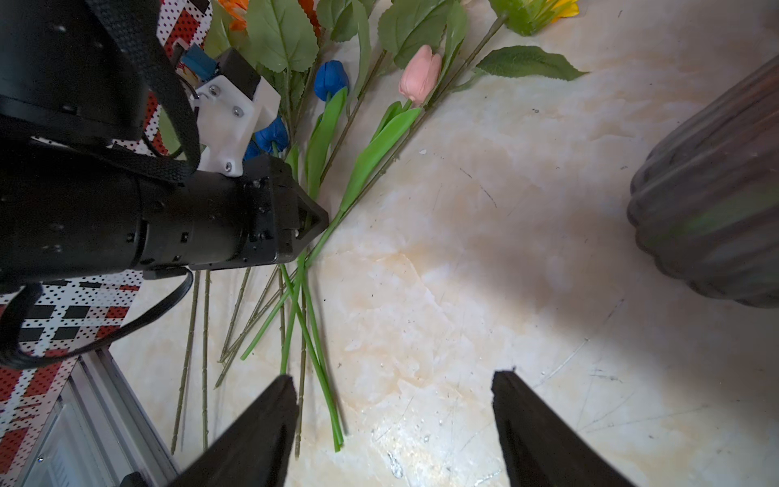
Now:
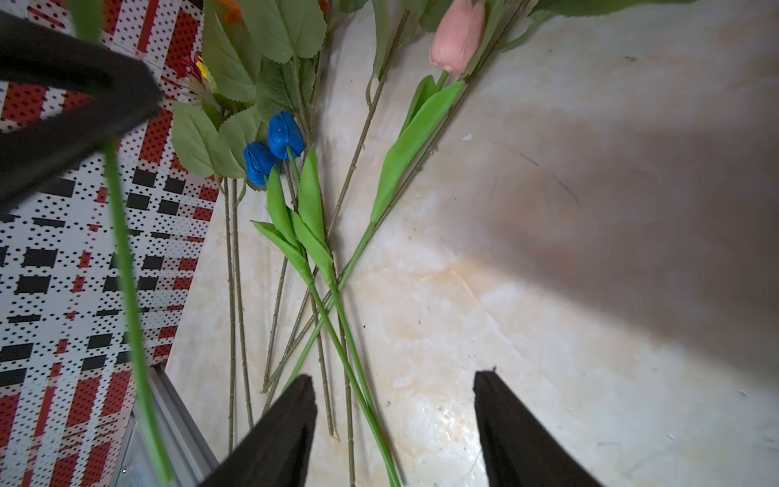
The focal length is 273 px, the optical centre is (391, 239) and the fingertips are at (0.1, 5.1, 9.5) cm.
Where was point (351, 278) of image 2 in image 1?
[318, 258]
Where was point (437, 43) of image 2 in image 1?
[405, 77]
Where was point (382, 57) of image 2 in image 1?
[362, 81]
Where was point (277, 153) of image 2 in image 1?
[262, 145]
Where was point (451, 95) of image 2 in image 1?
[411, 117]
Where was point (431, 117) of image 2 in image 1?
[395, 131]
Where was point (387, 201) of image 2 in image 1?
[355, 194]
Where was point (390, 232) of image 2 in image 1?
[355, 221]
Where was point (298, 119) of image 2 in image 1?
[284, 120]
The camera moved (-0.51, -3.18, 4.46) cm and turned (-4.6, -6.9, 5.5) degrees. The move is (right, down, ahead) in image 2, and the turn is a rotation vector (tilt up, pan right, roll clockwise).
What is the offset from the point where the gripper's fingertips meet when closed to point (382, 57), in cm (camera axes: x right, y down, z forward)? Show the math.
In image 1: (362, 81)
Lens distortion: small
Without the rotation = (362, 81) rotated by (4.6, 6.9, -5.5) degrees = (378, 54)
Parallax in x = 378 - 382 = -4 px, too small to triangulate
Estimated depth ≈ 23.2 cm
Right of the camera ≈ -0.8 cm
Down from the camera ≈ -14.5 cm
Offset = (right, down, depth) - fingertips = (-0.8, -14.5, 23.2) - (0.1, 5.1, 9.5) = (-0.9, -19.6, 13.7) cm
Between the fingers? no
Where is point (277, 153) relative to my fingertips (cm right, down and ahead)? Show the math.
In image 1: (262, 145)
Lens distortion: small, but non-square pixels can throw off triangulation
Estimated depth ≈ 26.3 cm
Right of the camera ≈ -11.1 cm
Down from the camera ≈ -7.8 cm
Offset = (right, down, depth) - fingertips = (-11.1, -7.8, 26.3) - (0.1, 5.1, 9.5) = (-11.2, -12.9, 16.8) cm
Between the fingers? no
